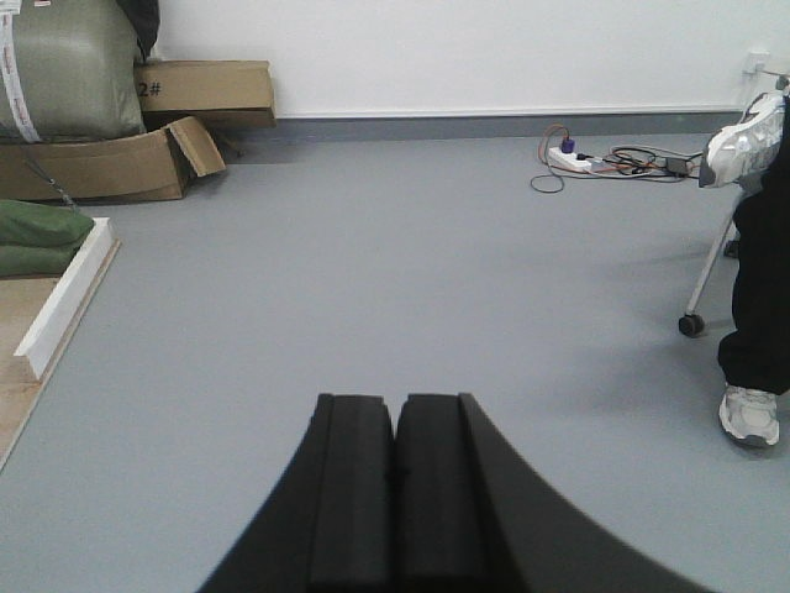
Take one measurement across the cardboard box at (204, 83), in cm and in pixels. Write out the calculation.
Actual span ≈ 25.1 cm
Edge pixels: (204, 61), (204, 124)
Apparent span = 124 - 61 = 63 px
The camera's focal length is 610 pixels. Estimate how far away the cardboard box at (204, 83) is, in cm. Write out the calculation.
Distance = focal length * actual span / apparent span = 610 * 25.1 / 63 = 243.0 cm
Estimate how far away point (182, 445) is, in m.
1.28
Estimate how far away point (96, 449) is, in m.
1.27
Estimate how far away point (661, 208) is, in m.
2.25
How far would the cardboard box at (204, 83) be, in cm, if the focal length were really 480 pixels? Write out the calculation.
Distance = focal length * actual span / apparent span = 480 * 25.1 / 63 = 191.2 cm
